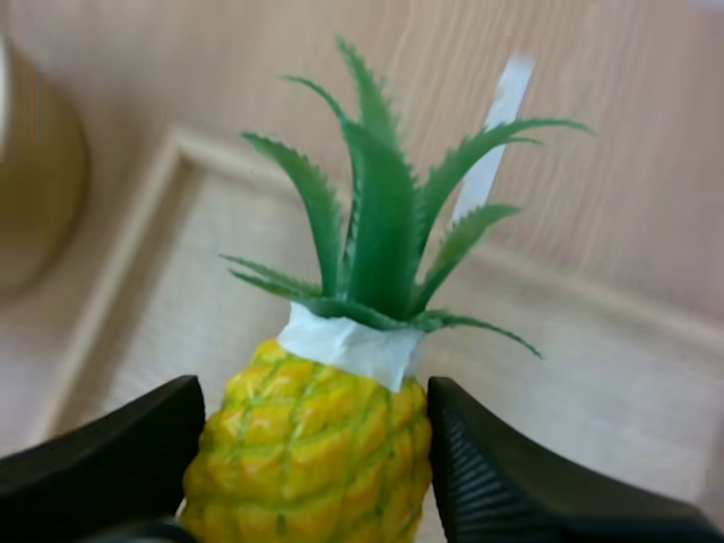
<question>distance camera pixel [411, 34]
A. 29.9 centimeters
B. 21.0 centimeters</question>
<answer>B. 21.0 centimeters</answer>
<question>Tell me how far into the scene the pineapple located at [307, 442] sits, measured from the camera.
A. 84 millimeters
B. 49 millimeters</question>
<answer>A. 84 millimeters</answer>
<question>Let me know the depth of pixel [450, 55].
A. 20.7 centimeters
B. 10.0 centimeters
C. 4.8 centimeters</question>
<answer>A. 20.7 centimeters</answer>
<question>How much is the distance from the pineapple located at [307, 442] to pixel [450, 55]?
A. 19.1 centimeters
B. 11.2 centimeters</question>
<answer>A. 19.1 centimeters</answer>
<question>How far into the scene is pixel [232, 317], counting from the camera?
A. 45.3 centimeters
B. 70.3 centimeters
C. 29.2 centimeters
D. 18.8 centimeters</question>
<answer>D. 18.8 centimeters</answer>
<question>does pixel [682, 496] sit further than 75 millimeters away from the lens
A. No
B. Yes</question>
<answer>B. Yes</answer>
